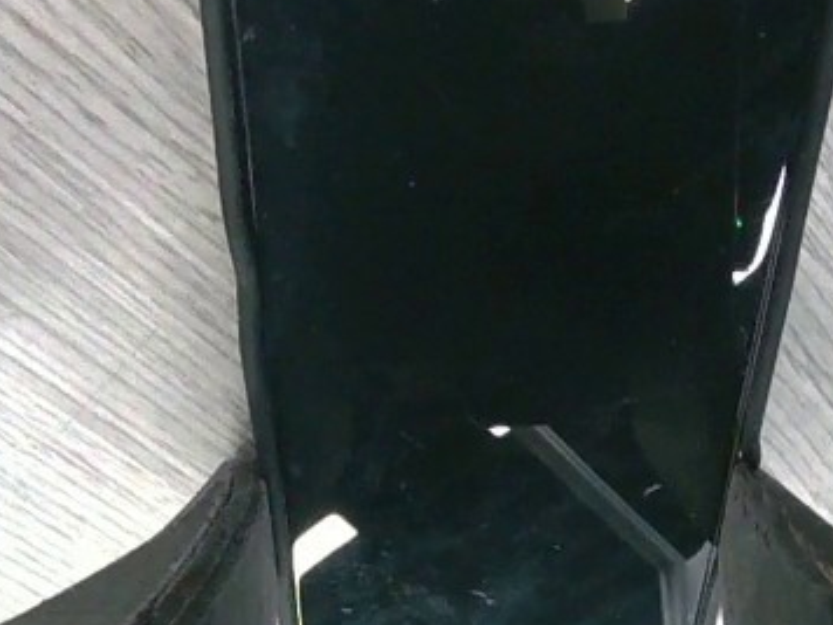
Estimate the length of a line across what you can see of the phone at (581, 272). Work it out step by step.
Physical size: about 7.6 cm
Endpoints: (237, 272), (792, 272)
Apparent size = 792 - 237 = 555 px
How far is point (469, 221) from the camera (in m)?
0.120
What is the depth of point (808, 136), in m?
0.118
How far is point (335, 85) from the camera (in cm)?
11.0
